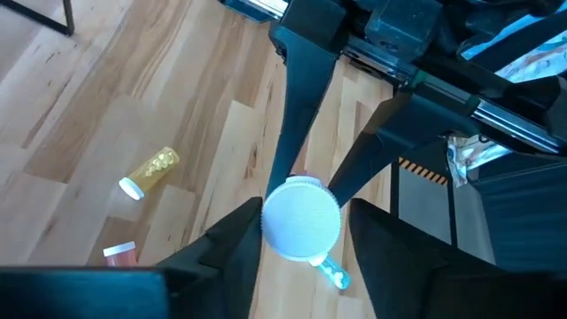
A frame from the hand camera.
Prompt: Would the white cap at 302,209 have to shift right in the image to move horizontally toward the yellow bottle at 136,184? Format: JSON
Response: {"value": "no"}

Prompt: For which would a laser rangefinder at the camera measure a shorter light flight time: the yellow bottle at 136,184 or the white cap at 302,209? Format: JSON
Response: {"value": "the white cap"}

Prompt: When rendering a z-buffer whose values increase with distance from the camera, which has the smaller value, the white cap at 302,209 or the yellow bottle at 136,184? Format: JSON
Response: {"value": "the white cap"}

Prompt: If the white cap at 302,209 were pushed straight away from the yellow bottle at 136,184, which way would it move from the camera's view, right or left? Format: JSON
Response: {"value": "right"}

